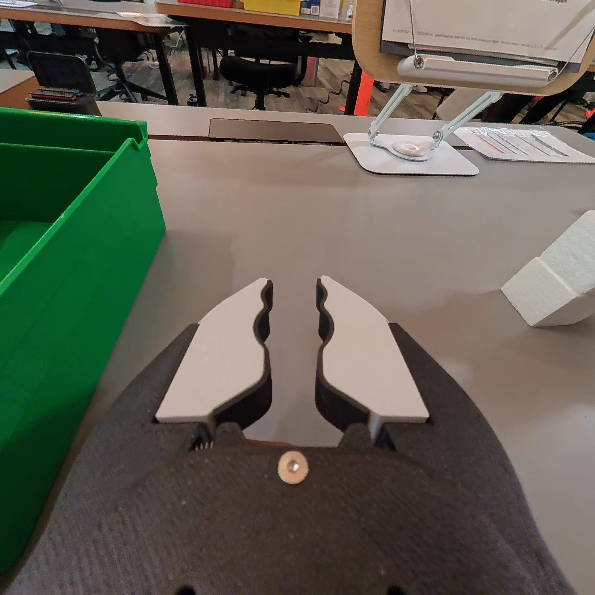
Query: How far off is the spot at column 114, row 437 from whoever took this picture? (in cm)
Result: Approx. 5.8 cm.
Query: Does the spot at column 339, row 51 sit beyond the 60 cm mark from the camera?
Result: Yes.
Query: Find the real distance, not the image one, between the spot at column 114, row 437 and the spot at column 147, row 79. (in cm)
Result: Approx. 417.1 cm.
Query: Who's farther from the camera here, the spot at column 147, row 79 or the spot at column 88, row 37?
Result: The spot at column 147, row 79.
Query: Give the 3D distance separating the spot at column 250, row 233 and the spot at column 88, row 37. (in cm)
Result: Approx. 170.0 cm.
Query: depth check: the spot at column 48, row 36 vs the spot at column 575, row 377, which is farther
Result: The spot at column 48, row 36.
